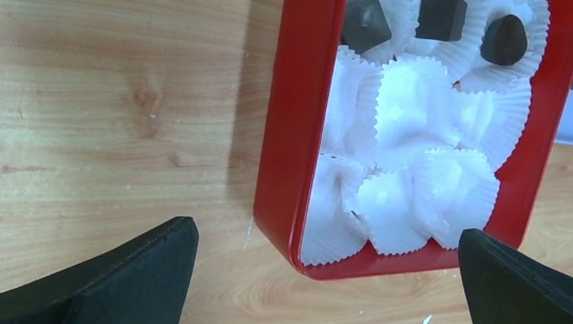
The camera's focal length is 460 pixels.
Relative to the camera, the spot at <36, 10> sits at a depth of 21.0 centimeters.
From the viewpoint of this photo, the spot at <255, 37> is 25.2 centimeters away.
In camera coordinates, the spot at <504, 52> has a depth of 29.8 centimeters.
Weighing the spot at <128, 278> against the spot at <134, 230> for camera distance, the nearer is the spot at <128, 278>.
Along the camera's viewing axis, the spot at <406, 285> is 35.7 centimeters out.
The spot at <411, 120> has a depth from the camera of 28.1 centimeters.
